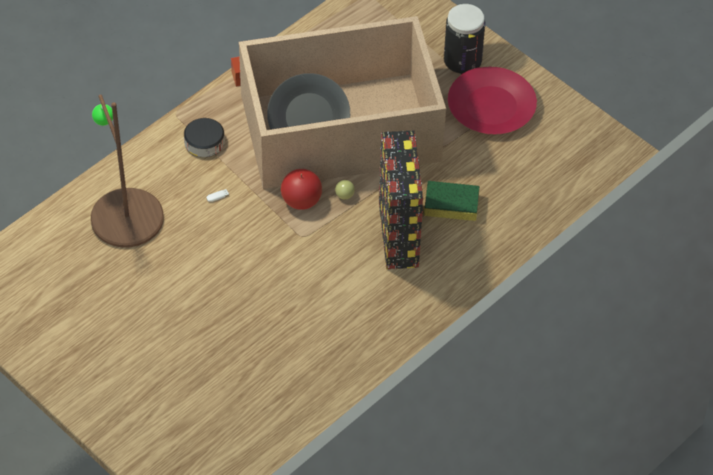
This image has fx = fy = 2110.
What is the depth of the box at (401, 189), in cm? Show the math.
Actual size ≈ 28.0 cm
Edge pixels: (401, 131), (401, 268)
Apparent size = 268 - 131 = 137 px
Distance = focal length · actual size / apparent size = 2110 · 28.0 / 137 = 431.2 cm
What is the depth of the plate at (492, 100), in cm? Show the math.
Actual size ≈ 18.8 cm
Edge pixels: (448, 100), (536, 100)
Apparent size = 536 - 448 = 88 px
Distance = focal length · actual size / apparent size = 2110 · 18.8 / 88 = 450.8 cm
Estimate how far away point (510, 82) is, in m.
4.54
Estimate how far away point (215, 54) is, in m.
5.66
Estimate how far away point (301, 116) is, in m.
4.38
